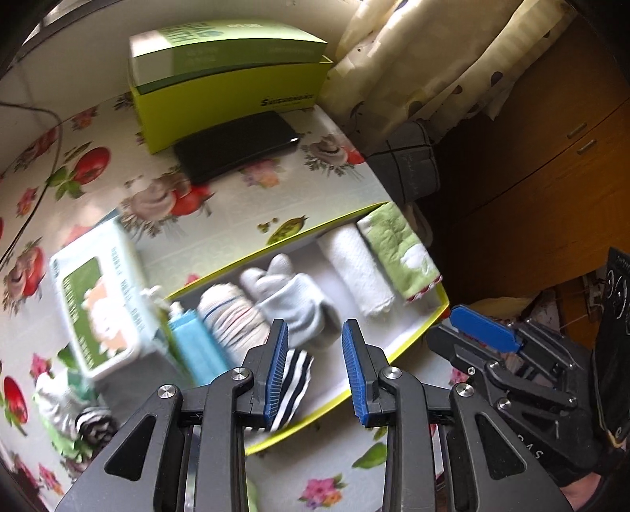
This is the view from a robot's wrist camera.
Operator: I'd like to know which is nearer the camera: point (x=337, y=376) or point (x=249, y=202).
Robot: point (x=337, y=376)
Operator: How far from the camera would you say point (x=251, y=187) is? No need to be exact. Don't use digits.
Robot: twenty-seven centimetres
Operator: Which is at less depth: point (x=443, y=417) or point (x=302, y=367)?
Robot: point (x=443, y=417)
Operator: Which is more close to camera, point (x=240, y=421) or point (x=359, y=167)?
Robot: point (x=240, y=421)
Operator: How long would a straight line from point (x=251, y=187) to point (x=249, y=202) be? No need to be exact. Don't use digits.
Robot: two centimetres
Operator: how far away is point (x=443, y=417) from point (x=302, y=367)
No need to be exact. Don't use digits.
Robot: fourteen centimetres
